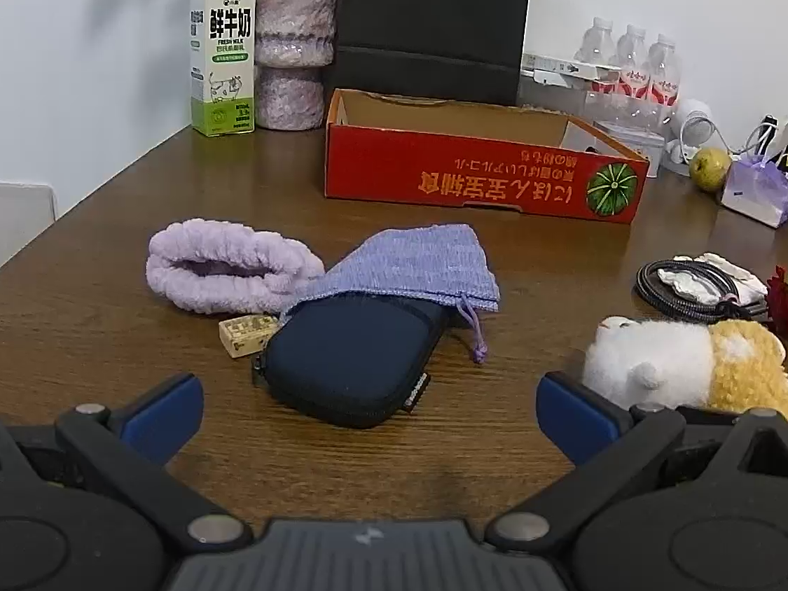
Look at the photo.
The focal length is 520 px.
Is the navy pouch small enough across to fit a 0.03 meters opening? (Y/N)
N
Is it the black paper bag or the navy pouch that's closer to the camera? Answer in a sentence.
Between the black paper bag and the navy pouch, the lens is nearest to the navy pouch.
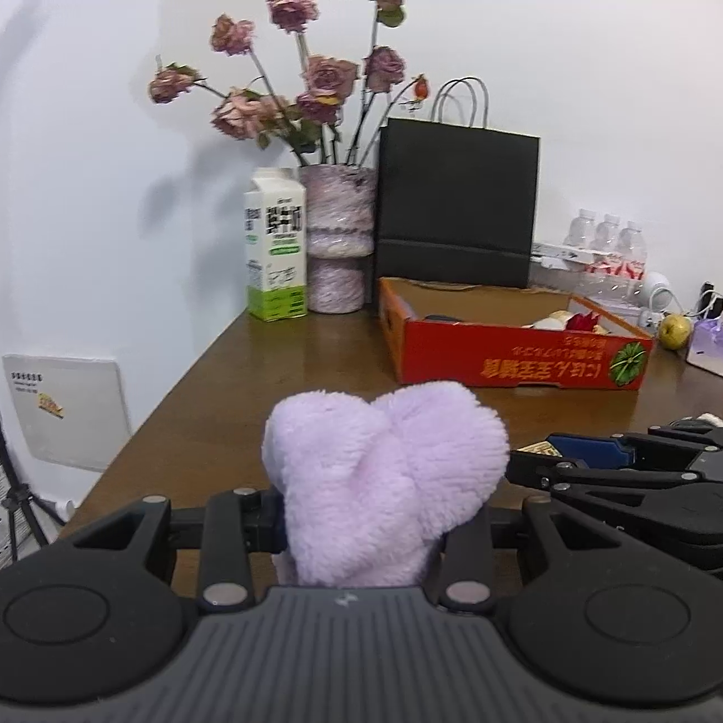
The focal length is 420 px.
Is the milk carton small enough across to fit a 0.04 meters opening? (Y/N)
N
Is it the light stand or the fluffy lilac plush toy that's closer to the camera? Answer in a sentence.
Between the light stand and the fluffy lilac plush toy, the lens is nearest to the fluffy lilac plush toy.
